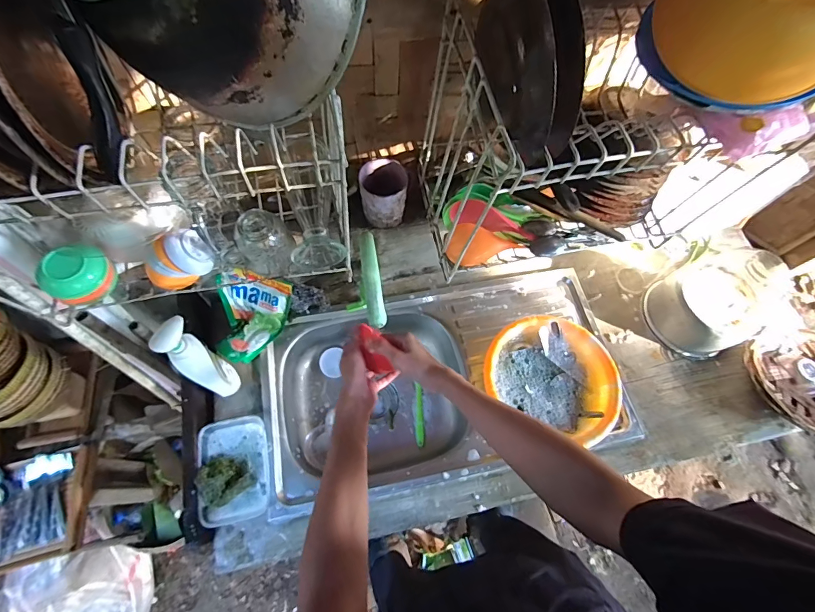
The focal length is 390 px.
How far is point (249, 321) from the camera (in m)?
0.726
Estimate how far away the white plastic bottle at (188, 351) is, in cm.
69.0
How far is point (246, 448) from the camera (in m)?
0.683
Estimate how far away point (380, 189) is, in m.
0.659
